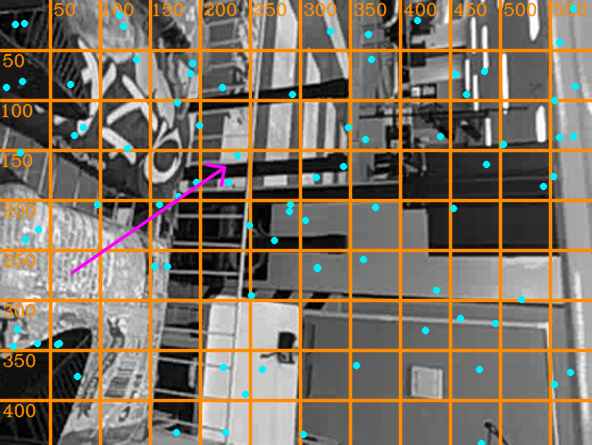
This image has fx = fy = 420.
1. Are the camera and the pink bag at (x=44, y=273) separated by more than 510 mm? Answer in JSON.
{"result": false}
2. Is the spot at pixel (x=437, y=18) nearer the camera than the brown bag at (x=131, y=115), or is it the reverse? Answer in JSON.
{"result": "brown bag at (x=131, y=115)"}
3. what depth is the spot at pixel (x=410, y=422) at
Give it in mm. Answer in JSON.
{"result_mm": 1774}
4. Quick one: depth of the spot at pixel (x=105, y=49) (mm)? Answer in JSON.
{"result_mm": 247}
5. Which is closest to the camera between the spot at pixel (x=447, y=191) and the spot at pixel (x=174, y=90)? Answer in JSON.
{"result": "spot at pixel (x=174, y=90)"}
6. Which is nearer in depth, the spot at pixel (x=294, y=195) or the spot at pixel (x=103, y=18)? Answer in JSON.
{"result": "spot at pixel (x=103, y=18)"}
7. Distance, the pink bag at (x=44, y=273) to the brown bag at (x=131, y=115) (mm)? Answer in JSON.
{"result_mm": 120}
